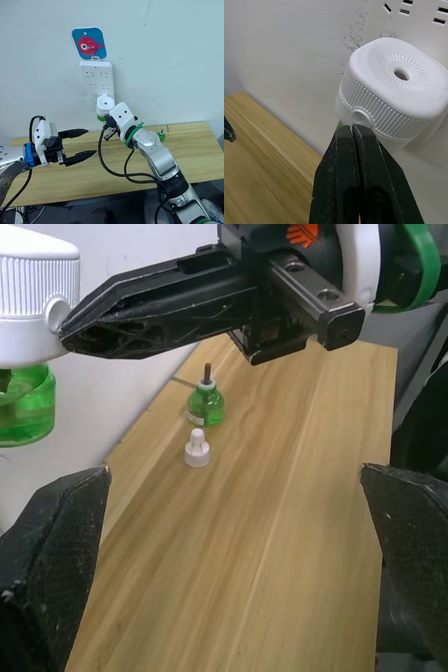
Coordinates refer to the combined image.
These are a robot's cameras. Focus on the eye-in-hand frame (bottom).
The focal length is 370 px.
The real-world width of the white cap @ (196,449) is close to 2.5 cm.
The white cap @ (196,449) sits 38.3 cm from the camera.
